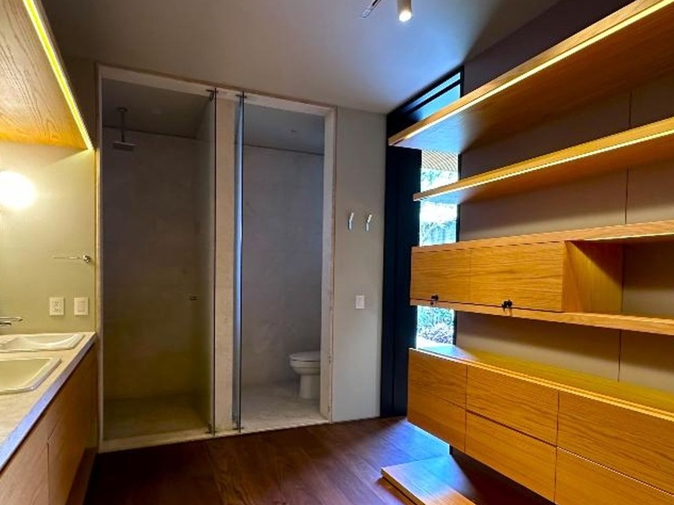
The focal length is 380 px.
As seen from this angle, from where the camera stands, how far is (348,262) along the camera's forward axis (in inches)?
130

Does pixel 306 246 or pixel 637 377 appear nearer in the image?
pixel 637 377

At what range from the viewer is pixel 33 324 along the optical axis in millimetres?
2205

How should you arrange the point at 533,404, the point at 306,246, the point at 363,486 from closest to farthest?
1. the point at 533,404
2. the point at 363,486
3. the point at 306,246

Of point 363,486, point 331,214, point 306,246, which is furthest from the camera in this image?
point 306,246

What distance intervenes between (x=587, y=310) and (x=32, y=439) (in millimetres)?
2134

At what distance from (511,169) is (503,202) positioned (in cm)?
51

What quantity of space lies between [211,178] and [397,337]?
2.07 meters

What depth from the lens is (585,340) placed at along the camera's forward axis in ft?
6.25

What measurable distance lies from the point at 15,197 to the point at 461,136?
2.73 metres

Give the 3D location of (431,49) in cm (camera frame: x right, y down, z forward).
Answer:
(56, -122, 256)

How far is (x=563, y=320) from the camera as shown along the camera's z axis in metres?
1.69

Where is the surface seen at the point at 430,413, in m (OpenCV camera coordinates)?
(0.55, 0.98, 2.25)

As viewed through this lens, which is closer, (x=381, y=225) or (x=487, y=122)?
(x=487, y=122)

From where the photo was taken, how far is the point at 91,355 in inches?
85.7

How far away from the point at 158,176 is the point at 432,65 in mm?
2655

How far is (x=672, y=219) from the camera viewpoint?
156 cm

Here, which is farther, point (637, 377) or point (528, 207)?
point (528, 207)

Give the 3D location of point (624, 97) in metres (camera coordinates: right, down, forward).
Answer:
(1.23, -0.65, 1.87)

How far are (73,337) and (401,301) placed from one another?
2.50 m

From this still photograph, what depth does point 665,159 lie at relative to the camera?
67.0 inches

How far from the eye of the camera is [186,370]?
12.5 ft

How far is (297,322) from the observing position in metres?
4.38
